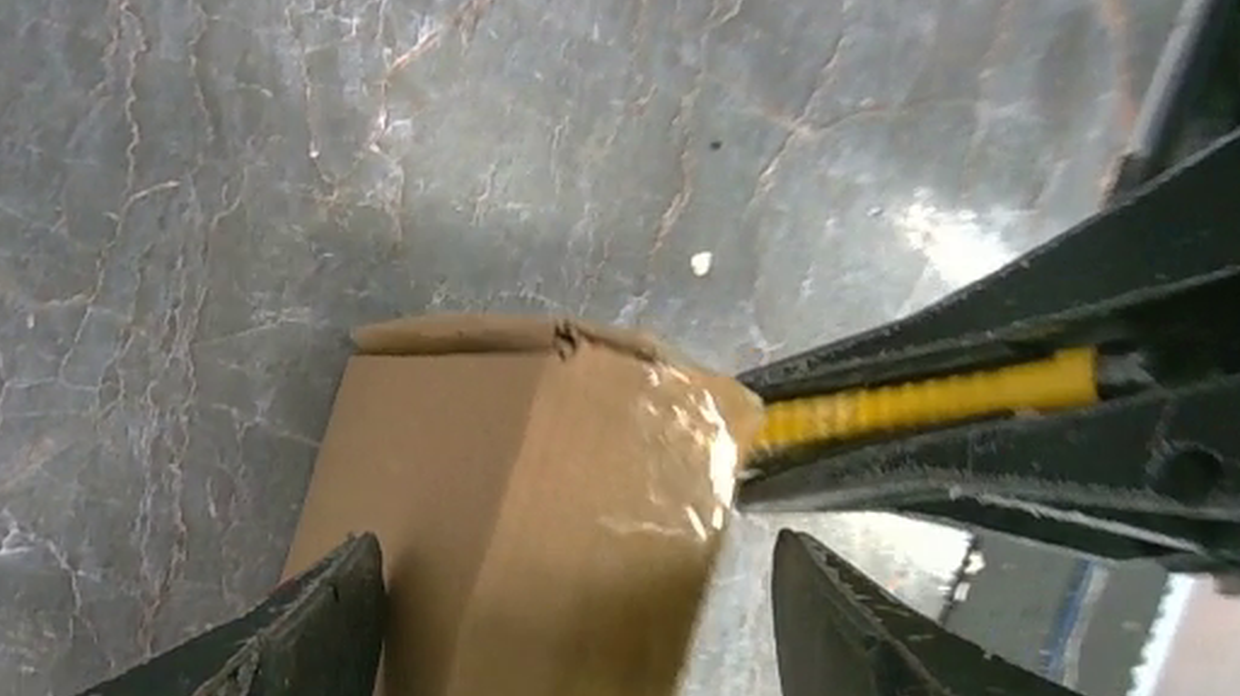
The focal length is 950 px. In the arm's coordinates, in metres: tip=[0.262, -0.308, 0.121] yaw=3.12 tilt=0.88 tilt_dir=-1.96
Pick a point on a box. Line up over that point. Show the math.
Box: pixel (535, 465)
Going straight down, the gripper lands at: (575, 561)
Offset right in the image ≈ -0.014 m
Offset up in the image ≈ 0.018 m
Image right, in the arm's axes = (cos(yaw), sin(yaw)) = (cos(3.12), sin(3.12)) = (-1.000, 0.022)
Image up, in the arm's axes = (-sin(yaw), cos(yaw)) = (-0.022, -1.000)
Move = offset right × image right + offset up × image up = -0.014 × (-1.000, 0.022) + 0.018 × (-0.022, -1.000) = (0.014, -0.018) m
New position = tip + move = (0.262, -0.308) + (0.014, -0.018) = (0.276, -0.326) m
Distance to move = √(0.014² + (-0.018)²) = 0.023 m
Lined up to begin with (within 0.02 m)? 0.023 ≥ 0.02, so no
